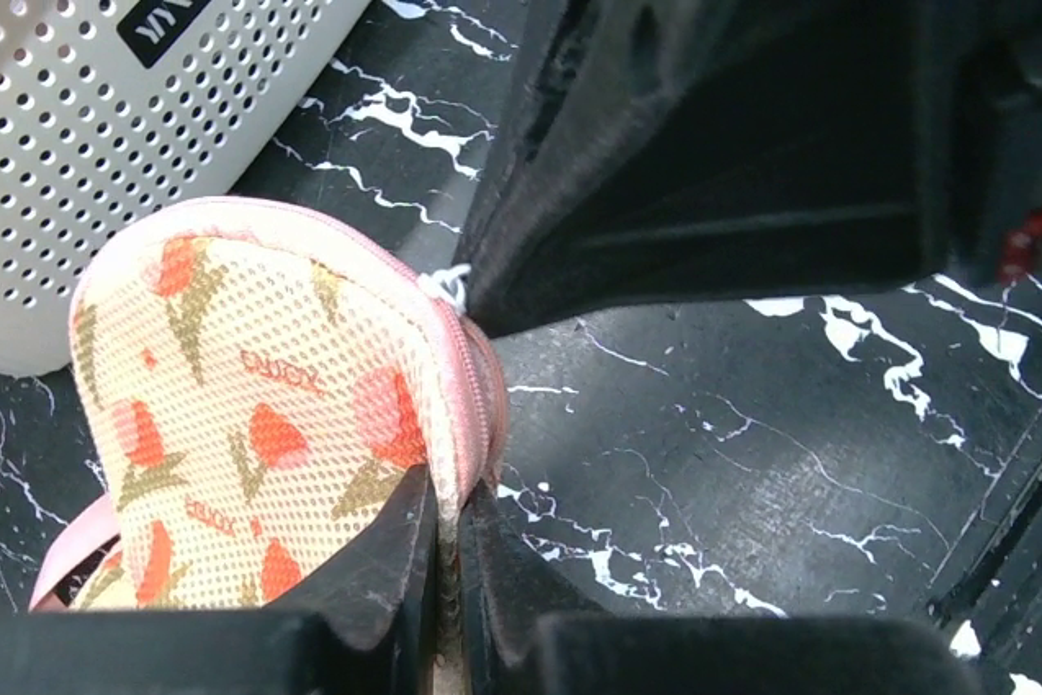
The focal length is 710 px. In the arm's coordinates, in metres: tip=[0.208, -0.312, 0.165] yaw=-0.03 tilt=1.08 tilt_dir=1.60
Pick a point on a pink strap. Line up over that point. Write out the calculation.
Pink strap: at (92, 530)
Going straight down, the gripper lands at: (496, 515)
Gap right in the image ≈ -0.170 m
Gap up in the image ≈ -0.008 m
Image right, in the arm's axes = (cos(yaw), sin(yaw)) = (cos(-0.03), sin(-0.03)) = (1.000, -0.030)
Image up, in the arm's axes = (-sin(yaw), cos(yaw)) = (0.030, 1.000)
Move = gap right · image right + gap up · image up = -0.170 · (1.000, -0.030) + (-0.008) · (0.030, 1.000) = (-0.170, -0.003) m
New position = tip + move = (0.208, -0.312) + (-0.170, -0.003) = (0.038, -0.315) m
Length of the move = √((-0.170)² + (-0.003)²) = 0.170 m
Already lined up (within 0.02 m)? 0.170 ≥ 0.02, so no
